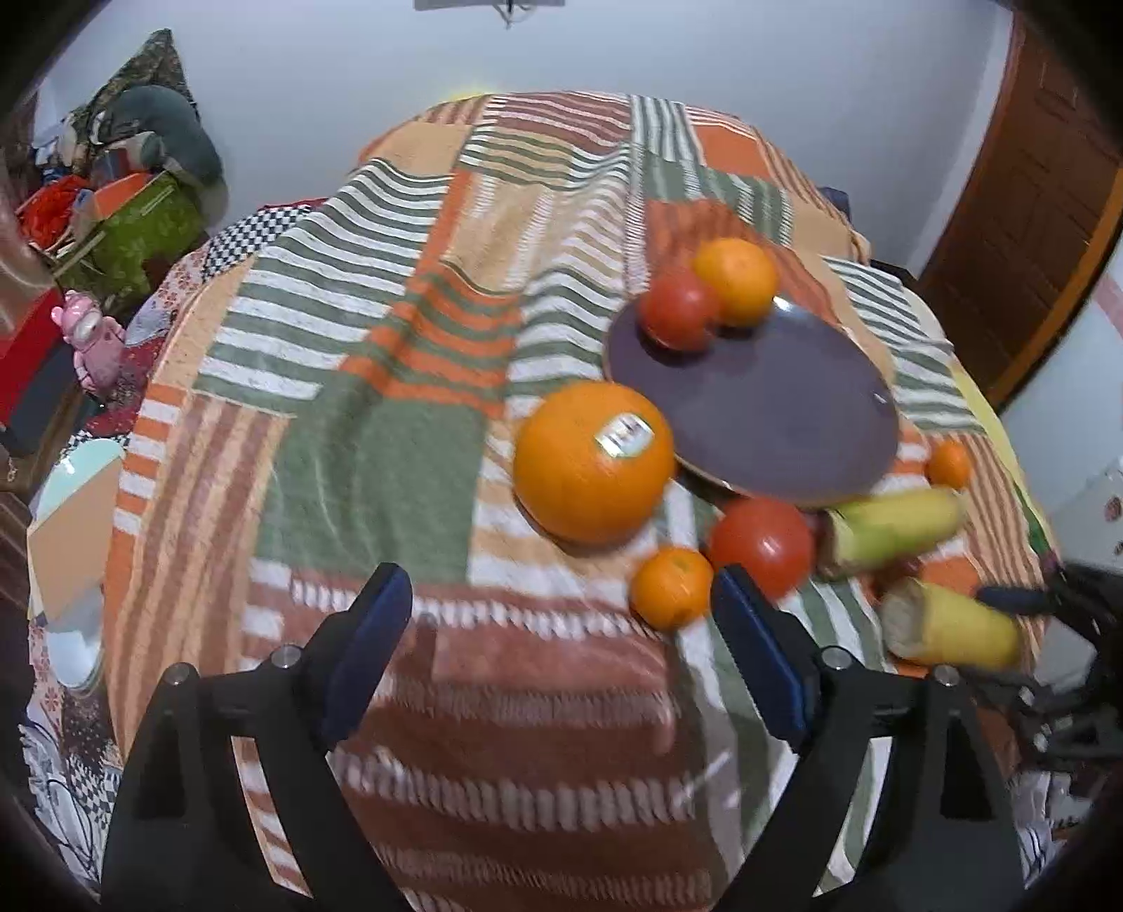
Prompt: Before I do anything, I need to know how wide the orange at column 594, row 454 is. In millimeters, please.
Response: 59 millimeters

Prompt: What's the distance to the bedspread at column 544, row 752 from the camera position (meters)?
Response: 0.122 meters

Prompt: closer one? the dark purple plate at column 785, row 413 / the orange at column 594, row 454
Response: the orange

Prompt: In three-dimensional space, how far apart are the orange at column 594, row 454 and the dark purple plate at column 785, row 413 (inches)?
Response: 5.8 inches

